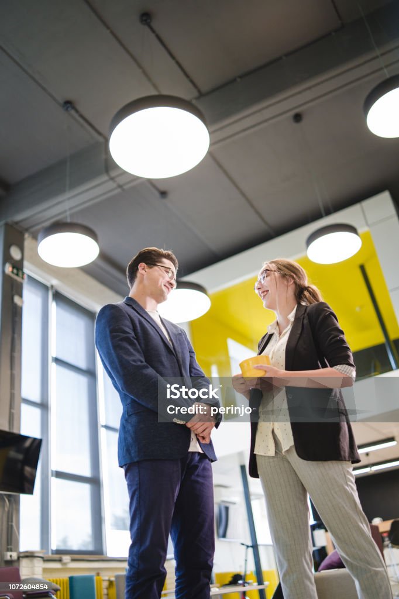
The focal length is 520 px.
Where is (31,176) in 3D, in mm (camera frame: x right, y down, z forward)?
(-1662, -1217, 5152)

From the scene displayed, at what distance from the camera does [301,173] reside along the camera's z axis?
5508mm

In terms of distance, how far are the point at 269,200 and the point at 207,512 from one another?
15.7 ft

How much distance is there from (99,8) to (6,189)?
2.17m

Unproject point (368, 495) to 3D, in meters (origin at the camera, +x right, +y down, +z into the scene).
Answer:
(2.80, 3.24, 8.64)

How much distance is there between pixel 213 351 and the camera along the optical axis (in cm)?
625

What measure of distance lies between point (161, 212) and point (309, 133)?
178cm

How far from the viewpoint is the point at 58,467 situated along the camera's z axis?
5.21 m

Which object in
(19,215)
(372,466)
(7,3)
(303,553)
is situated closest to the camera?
(303,553)

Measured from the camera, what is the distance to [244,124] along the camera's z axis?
14.3 feet

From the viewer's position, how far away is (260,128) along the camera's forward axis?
4.71 metres

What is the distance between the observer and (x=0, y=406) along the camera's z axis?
438 cm

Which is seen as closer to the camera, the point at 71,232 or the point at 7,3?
the point at 7,3

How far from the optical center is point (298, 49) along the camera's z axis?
4.25 meters

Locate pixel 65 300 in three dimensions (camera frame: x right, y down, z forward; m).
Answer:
(-1.60, 0.01, 6.23)

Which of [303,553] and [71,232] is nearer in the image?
[303,553]

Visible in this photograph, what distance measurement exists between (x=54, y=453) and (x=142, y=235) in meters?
2.57

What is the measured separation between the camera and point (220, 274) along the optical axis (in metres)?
6.39

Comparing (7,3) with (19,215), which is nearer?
(7,3)

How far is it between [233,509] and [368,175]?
16.4 ft

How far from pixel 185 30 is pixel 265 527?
770cm

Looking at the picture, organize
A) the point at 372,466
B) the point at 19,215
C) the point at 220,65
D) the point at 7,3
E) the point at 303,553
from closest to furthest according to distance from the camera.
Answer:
the point at 303,553 < the point at 7,3 < the point at 220,65 < the point at 19,215 < the point at 372,466

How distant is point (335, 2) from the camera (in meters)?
3.97
